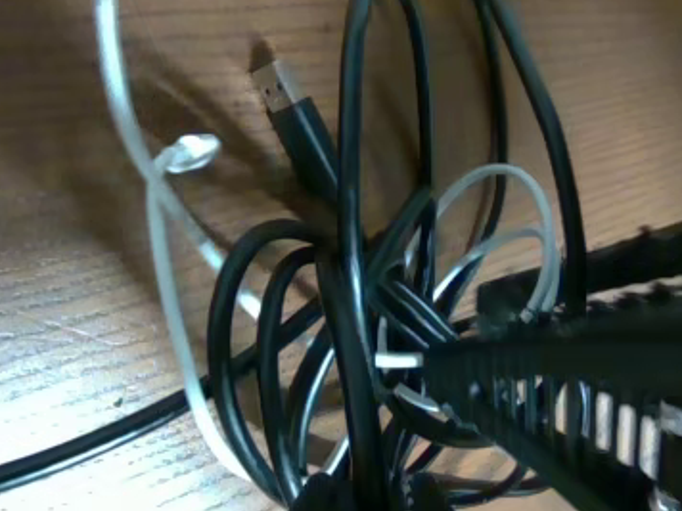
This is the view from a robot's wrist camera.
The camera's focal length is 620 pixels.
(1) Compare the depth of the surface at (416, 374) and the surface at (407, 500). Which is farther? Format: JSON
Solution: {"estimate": "surface at (416, 374)"}
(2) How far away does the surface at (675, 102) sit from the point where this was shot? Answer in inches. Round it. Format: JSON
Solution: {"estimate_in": 12}
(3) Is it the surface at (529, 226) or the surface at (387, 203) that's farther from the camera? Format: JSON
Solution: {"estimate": "surface at (529, 226)"}
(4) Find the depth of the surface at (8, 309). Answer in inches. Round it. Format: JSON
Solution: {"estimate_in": 6}
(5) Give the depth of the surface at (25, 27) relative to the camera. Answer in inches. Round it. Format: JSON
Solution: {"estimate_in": 6}
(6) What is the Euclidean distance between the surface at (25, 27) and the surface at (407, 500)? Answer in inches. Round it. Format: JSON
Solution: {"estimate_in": 5}
